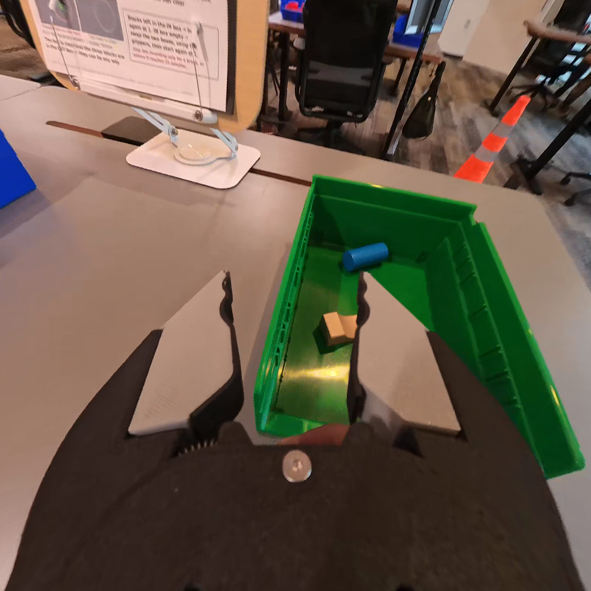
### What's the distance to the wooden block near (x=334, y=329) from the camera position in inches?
10.7 inches

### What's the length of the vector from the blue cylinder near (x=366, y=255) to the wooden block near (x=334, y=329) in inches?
5.2 inches

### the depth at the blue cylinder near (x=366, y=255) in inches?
13.7 inches

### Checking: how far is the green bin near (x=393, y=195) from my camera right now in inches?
12.6 inches

